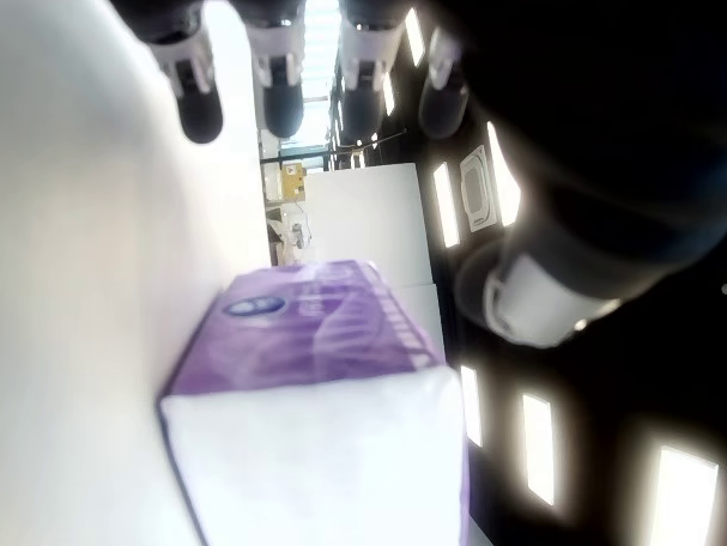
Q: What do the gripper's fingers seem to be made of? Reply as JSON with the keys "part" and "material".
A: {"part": "gripper fingers", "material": "plastic or rubber and metal"}
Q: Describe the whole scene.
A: The view is tilted sideways, with a purple and white pack on a pale surface in front of dark gripper fingers. Behind it are white panels and a small yellowish object, and bright rectangular lights shine from a dark ceiling.
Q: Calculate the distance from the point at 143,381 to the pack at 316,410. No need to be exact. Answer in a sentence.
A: Between the point at 143,381 and the pack at 316,410, the distance is 36 mm.
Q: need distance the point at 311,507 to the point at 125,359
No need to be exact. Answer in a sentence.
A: In the real scene, the point at 311,507 and the point at 125,359 are separated by 51 mm, point to point.
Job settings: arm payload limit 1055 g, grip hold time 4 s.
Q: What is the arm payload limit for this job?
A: The arm payload limit is 1055 g.
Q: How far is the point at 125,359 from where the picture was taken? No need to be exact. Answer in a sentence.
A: Relative to the camera, the point at 125,359 sits at a depth of 84 mm.
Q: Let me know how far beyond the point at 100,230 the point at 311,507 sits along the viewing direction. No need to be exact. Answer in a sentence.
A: The difference in camera distance, the point at 311,507 minus the point at 100,230, is 22 mm.
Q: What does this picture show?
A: A purple and white pack sits close to the camera on a pale surface, with dark robotic fingers reaching in from the edge of the view.
